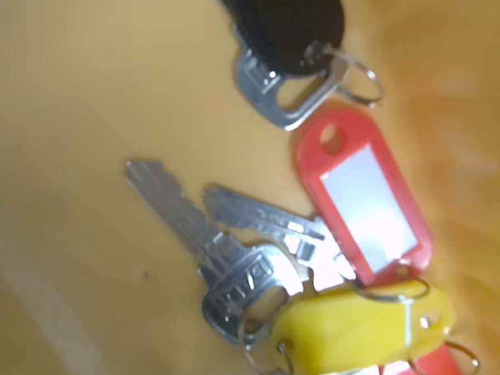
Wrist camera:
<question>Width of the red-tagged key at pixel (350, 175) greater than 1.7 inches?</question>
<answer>No</answer>
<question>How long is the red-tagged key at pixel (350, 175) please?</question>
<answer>1.8 inches</answer>
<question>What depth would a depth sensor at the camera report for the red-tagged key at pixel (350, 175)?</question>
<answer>3.6 inches</answer>
